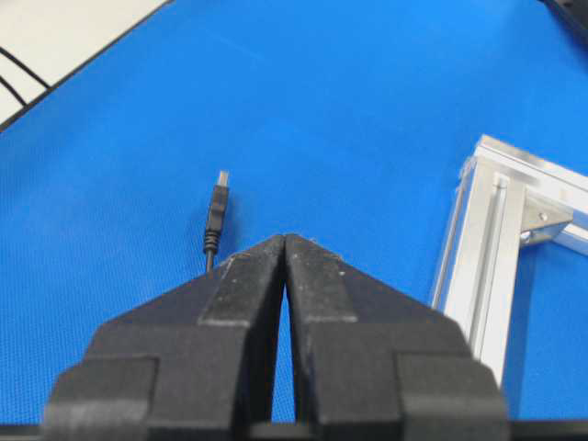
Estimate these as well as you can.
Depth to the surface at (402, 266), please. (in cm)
29.1 centimeters
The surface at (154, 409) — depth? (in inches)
2.6 inches
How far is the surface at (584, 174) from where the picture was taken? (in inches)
13.8 inches
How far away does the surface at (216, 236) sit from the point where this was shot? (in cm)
26.9 centimeters
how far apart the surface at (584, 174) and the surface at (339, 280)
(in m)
0.296 meters
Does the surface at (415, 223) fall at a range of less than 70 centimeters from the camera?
yes
